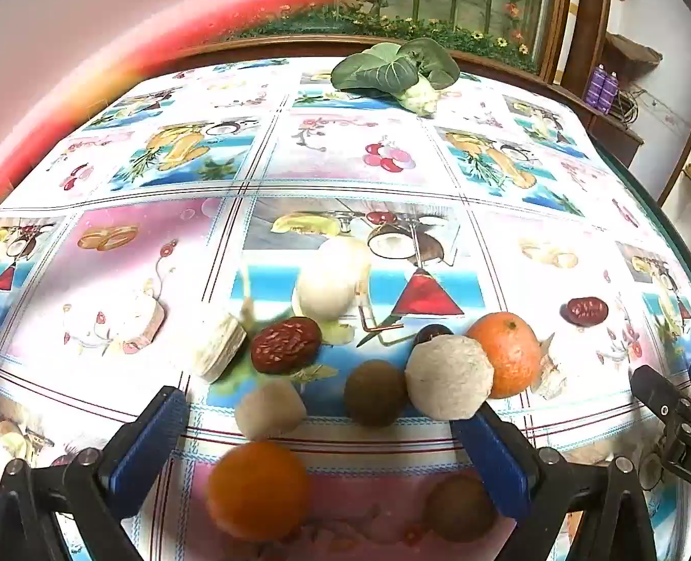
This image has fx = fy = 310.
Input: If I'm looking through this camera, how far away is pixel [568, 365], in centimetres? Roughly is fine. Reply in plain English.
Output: Relative to the camera, pixel [568, 365] sits at a depth of 10 centimetres.
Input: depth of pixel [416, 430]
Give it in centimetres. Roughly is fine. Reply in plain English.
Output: The range from the camera to pixel [416, 430] is 10 centimetres.
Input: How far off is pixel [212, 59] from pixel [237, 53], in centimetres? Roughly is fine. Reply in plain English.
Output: distance from pixel [237, 53] to pixel [212, 59] is roughly 9 centimetres
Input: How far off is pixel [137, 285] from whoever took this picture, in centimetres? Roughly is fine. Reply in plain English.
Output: From where the picture was taken, pixel [137, 285] is about 14 centimetres away.
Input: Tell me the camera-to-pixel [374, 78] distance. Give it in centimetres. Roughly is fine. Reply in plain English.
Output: The z-distance from the camera to pixel [374, 78] is 29 centimetres.
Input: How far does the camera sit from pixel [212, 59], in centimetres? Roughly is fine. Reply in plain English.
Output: The estimated depth of pixel [212, 59] from the camera is 86 centimetres.
